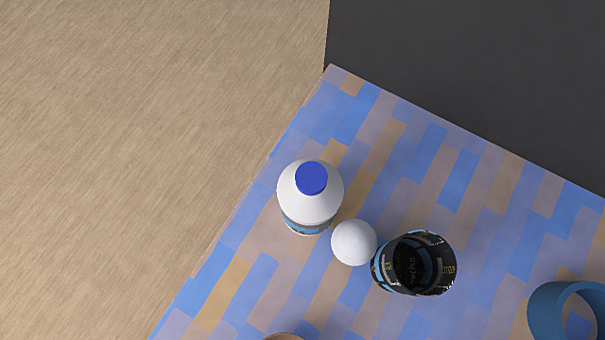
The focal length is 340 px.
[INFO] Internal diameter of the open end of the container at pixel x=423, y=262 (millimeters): 59
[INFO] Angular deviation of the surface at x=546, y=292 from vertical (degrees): 0
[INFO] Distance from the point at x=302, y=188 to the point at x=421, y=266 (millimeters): 208
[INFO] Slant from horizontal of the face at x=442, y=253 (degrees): 90
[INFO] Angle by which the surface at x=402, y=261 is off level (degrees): 0
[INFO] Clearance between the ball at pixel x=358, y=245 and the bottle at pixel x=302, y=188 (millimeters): 8
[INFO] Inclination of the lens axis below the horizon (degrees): 72
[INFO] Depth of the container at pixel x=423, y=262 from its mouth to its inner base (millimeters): 110
